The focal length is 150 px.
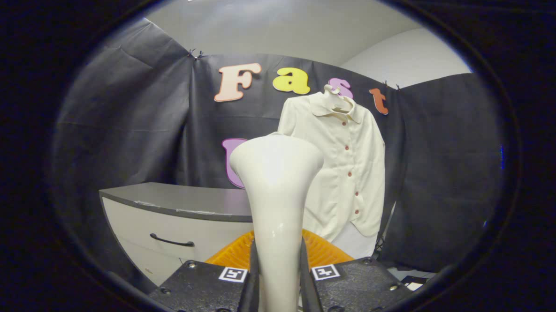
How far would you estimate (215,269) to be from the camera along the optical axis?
0.188 ft

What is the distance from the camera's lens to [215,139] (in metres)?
0.769

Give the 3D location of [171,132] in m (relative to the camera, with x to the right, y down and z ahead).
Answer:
(-0.511, -0.137, 0.606)

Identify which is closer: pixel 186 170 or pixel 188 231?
pixel 188 231

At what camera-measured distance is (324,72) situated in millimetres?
908

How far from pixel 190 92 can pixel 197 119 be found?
19.8cm

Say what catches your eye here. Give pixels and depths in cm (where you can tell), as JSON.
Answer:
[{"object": "dark curved drawer handle", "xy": [171, 241], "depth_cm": 23.4}, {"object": "shirt", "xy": [347, 168], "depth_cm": 47.4}, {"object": "garment steamer", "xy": [277, 201], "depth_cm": 10.9}, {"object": "counter", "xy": [183, 201], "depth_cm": 31.7}, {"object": "pale hanger", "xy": [330, 91]}]

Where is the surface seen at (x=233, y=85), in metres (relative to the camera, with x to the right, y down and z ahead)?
(-0.254, -0.463, 0.771)

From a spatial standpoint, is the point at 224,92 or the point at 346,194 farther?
the point at 224,92

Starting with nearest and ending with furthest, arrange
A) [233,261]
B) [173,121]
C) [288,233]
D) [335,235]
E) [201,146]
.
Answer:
[233,261]
[288,233]
[335,235]
[173,121]
[201,146]

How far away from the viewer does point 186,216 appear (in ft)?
0.827

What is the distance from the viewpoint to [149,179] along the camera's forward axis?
517 millimetres

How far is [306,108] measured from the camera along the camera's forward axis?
0.497 m

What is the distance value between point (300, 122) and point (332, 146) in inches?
5.44

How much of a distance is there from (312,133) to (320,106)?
12.3cm

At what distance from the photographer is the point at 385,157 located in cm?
89.8

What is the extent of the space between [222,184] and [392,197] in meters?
1.179

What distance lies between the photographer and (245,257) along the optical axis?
8.2cm
